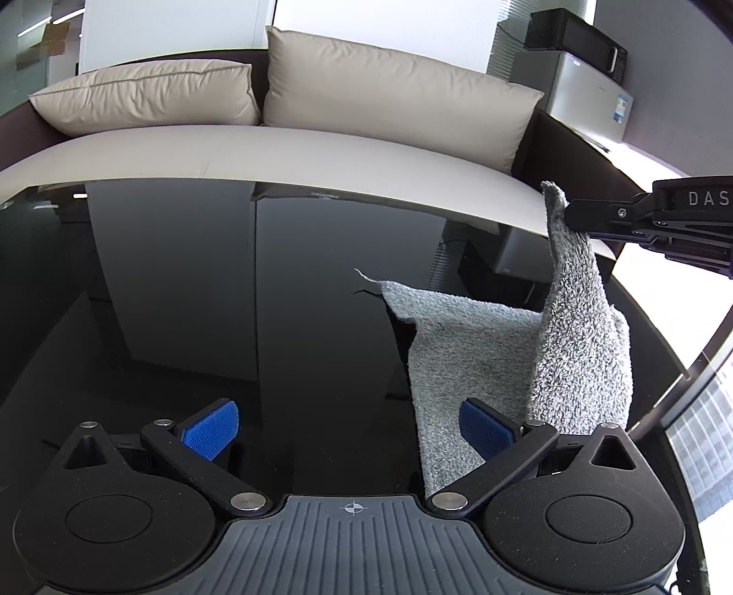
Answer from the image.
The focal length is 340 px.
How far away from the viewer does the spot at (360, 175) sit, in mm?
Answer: About 637 millimeters
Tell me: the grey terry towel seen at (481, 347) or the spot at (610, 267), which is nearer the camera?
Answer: The grey terry towel seen at (481, 347)
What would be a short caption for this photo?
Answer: Robot arm lifting a grey towel
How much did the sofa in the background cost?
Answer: The photo doesn't show what the sofa cost, so I can't tell.
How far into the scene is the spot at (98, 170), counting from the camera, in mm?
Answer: About 531 millimeters
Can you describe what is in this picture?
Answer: A black gripper in the foreground faces a glossy black table where another robotic arm holds up part of a grey towel, with a sofa and cushions behind.
